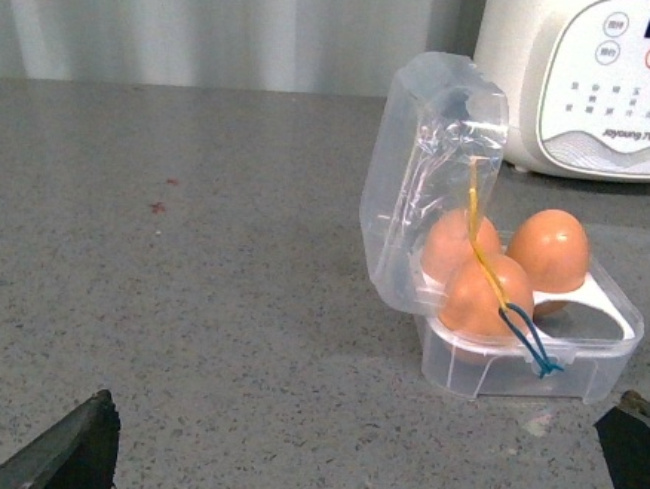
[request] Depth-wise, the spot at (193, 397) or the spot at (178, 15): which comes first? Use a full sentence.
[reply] Weighing the spot at (193, 397) against the spot at (178, 15) for camera distance, the nearer is the spot at (193, 397).
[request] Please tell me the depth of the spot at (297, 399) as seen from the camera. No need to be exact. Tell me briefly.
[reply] The scene depth at the spot at (297, 399) is 27cm.
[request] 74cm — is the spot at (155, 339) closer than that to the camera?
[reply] yes
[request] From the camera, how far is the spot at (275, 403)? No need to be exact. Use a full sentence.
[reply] In this image, the depth of the spot at (275, 403) is roughly 26cm.
